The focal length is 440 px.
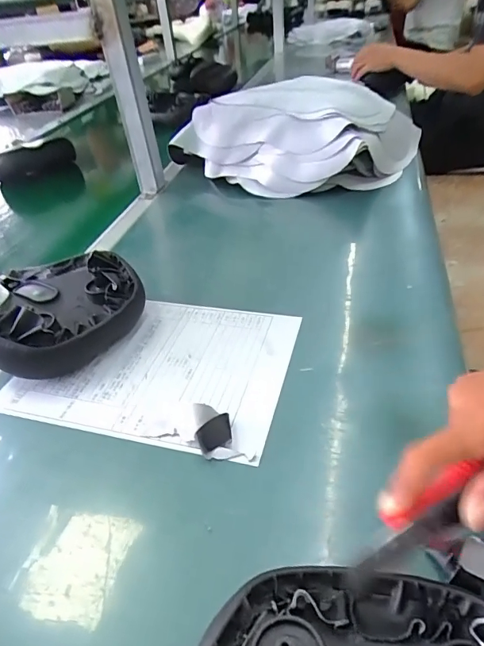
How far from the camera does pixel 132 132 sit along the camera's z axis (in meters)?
0.807

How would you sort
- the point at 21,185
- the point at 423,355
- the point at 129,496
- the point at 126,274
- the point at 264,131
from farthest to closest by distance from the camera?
the point at 21,185 → the point at 264,131 → the point at 126,274 → the point at 423,355 → the point at 129,496

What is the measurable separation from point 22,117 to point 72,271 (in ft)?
4.409

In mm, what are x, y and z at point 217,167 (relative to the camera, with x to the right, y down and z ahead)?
(-48, -306, 873)

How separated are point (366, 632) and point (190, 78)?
1.740 metres

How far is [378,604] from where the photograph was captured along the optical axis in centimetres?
25.9

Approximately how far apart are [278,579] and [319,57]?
2453 mm

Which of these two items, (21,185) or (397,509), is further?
(21,185)

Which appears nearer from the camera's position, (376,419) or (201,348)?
(376,419)

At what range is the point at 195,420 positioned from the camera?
0.392m

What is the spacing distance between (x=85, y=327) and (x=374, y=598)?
0.376 m

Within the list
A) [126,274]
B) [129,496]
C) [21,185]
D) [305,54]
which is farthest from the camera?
[305,54]

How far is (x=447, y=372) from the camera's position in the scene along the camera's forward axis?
1.453 ft

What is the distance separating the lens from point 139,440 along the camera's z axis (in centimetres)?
41.3

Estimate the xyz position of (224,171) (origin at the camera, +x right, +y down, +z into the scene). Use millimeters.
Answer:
(-33, -296, 860)

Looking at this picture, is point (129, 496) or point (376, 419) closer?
point (129, 496)

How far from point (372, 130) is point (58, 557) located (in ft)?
2.614

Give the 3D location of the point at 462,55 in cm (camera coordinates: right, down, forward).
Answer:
(60.9, -73.8, 121.8)

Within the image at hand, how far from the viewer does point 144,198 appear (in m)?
0.875

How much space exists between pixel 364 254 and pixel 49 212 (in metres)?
0.844

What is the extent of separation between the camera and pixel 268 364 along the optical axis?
482 mm

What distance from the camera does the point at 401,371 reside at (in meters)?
0.453

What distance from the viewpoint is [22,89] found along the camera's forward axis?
65.47 inches
